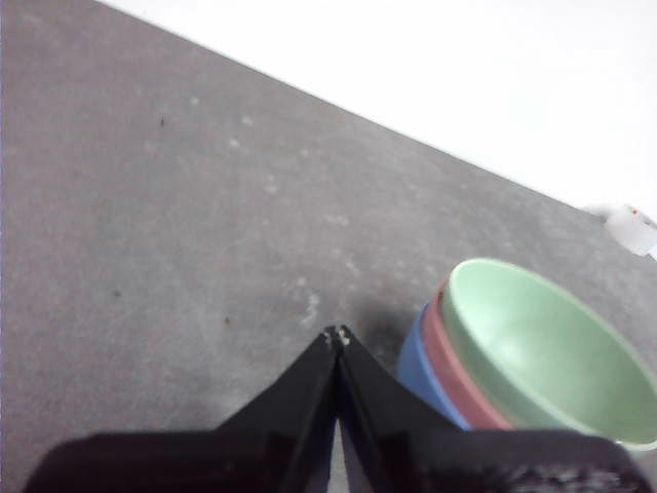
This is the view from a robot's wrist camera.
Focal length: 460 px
Looking at the image, how far left or right of the fingertips is the blue bowl at <416, 375>, in centimetres? Reply in plain English.

The side-to-side move that centers the gripper on the blue bowl at <416, 375> is 4.9 centimetres right.

How far does the green bowl at <550, 364> sit from the gripper fingertips, in centimetres? Reply in plain English.

Measured from the fingertips, the green bowl at <550, 364> is 28.4 centimetres away.

sideways + vertical offset from gripper axis to the red bowl at <473, 405>
Measure in centimetres. Reply in plain English.

The planar move that aligns the end effector with the red bowl at <473, 405> is 7.3 centimetres right and 9.4 centimetres down.

